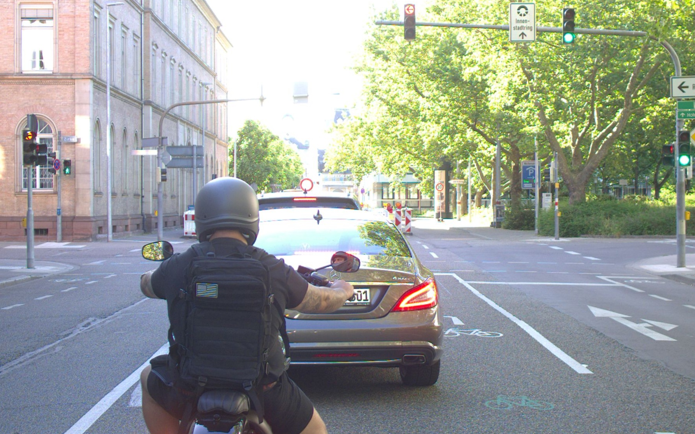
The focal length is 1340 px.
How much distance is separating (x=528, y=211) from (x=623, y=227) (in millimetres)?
18027

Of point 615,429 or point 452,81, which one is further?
point 452,81

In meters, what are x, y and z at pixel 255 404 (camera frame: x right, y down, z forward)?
(-0.33, 0.68, 4.88)

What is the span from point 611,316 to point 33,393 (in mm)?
9357

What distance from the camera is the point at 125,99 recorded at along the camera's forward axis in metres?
53.3

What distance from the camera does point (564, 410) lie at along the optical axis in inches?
382

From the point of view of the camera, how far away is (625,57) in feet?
187

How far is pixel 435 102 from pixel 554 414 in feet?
218

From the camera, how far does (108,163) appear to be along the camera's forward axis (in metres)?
50.7

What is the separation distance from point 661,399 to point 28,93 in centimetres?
4088

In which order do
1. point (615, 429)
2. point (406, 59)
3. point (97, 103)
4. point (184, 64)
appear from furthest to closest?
point (406, 59), point (184, 64), point (97, 103), point (615, 429)

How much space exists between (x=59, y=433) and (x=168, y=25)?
55683mm

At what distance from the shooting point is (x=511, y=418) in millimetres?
9325

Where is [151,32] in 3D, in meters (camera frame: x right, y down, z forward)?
(-8.70, -8.12, 59.17)

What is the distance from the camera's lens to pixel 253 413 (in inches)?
194

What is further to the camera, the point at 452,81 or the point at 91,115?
the point at 452,81

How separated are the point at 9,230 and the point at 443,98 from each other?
30.2 meters

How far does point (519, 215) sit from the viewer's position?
234 ft

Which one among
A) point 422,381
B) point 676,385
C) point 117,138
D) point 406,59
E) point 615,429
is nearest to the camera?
point 615,429

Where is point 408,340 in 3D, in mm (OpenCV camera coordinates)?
(441, 885, 9644)

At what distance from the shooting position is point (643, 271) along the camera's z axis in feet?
96.1

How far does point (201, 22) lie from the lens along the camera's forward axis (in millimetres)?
76436

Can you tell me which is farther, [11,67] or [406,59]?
[406,59]
